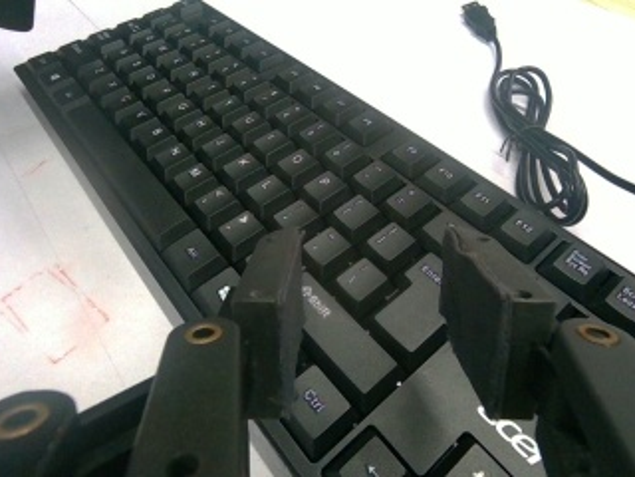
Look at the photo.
Question: At what distance from the camera does the point at (171, 221) appear? I need it in metres. Answer in JSON.
Answer: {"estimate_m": 0.172}

Question: How much further from the lens than the faint red square at (52, 307) is the point at (254, 62)? I need it in metres. Answer in JSON.
Answer: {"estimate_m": 0.068}

Question: With the point at (540, 275) as zero, what's the depth of the point at (600, 243)? I need it in metres. Answer in JSON.
Answer: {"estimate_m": 0.031}

Question: Depth of the point at (370, 255) from the viewer? I need it in metres. Answer in JSON.
Answer: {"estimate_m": 0.156}

Question: How far apart, point to point, are the point at (413, 245) and the faint red square at (52, 307)? I need it in metres. Answer in JSON.
Answer: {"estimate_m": 0.142}

